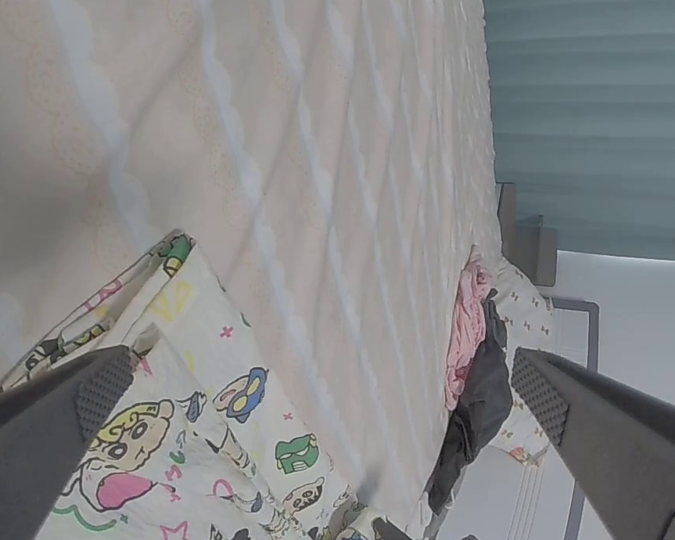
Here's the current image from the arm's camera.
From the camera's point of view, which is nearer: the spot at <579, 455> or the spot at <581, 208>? The spot at <579, 455>.
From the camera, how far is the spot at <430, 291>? 69.7 cm.
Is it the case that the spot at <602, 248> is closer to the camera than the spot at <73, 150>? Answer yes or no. No.
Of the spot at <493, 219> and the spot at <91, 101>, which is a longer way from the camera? The spot at <493, 219>.
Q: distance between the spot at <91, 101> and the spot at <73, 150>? 2.2 cm.
